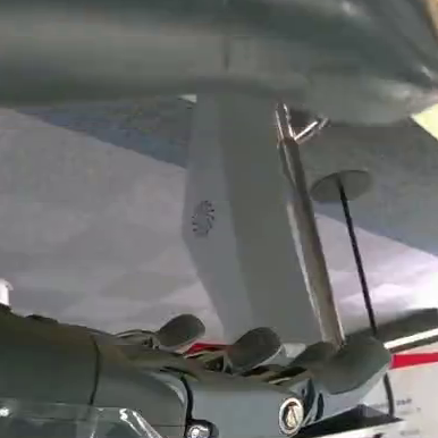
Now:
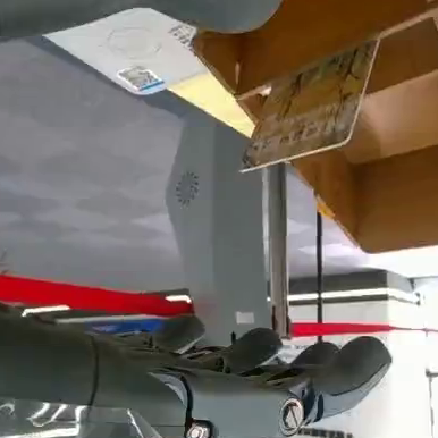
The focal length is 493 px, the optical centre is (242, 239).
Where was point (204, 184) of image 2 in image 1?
[221, 209]
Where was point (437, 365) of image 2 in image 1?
out of view
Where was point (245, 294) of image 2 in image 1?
[291, 323]
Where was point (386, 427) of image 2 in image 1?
out of view
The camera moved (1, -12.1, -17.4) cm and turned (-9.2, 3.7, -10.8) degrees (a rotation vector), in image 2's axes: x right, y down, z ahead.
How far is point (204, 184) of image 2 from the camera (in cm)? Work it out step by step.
In image 1: (221, 209)
Lens distortion: small
Without the rotation = (221, 209) rotated by (9.2, -3.7, 10.8) degrees = (202, 122)
Disparity in y = 122 - 184 = -62 px
Pixels from centre = 122 - 239 = -117 px
Depth = (focal length × move down - pixels from centre × move ahead) / disparity = (493 × (-12.1) - (-117) × (-17.4)) / (-62) = (-5965.3 - 2035.8) / (-62) = -8001.1 / (-62) = 129.1 cm
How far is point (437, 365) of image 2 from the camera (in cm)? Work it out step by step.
In image 1: out of view, so can't triangulate
Estimated depth ≈ 575.3 cm
